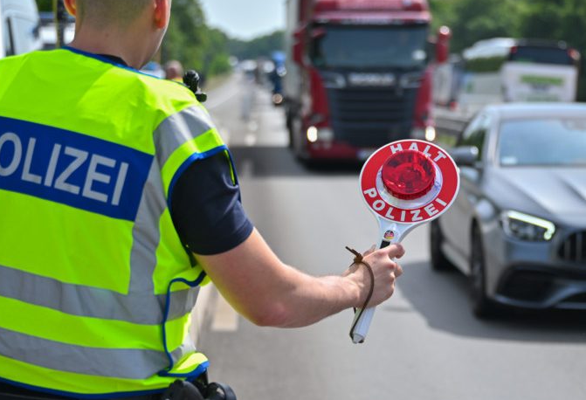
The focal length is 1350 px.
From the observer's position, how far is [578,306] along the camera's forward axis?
28.1 ft

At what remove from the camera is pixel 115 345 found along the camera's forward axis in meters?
2.45

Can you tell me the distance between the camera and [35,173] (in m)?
2.46

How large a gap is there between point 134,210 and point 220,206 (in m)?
0.15

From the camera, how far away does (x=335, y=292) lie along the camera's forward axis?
269 cm

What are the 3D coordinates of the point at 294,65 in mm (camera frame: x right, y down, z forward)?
(37, -2752, 27763)

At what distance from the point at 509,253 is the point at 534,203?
16.8 inches

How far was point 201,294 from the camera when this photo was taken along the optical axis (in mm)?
8777

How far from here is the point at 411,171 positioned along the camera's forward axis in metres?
3.06

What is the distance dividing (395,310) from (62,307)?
7.18 meters

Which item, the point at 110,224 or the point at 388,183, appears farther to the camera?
the point at 388,183

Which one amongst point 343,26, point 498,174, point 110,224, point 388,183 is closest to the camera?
point 110,224

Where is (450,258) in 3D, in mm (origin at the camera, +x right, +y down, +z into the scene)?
(1249, 469, 10701)

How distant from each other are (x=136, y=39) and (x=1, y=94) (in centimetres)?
27

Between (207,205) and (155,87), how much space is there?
248 millimetres

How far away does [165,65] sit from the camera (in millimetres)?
30785

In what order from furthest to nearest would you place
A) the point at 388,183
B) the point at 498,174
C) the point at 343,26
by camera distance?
the point at 343,26
the point at 498,174
the point at 388,183

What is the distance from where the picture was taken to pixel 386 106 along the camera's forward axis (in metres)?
23.5

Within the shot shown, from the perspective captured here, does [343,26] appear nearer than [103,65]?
No

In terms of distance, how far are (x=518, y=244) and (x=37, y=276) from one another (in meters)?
6.48

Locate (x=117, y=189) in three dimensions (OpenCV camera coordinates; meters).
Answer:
(-0.31, -0.02, 2.42)

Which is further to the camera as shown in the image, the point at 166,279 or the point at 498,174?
the point at 498,174

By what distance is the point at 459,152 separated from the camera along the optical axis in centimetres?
986
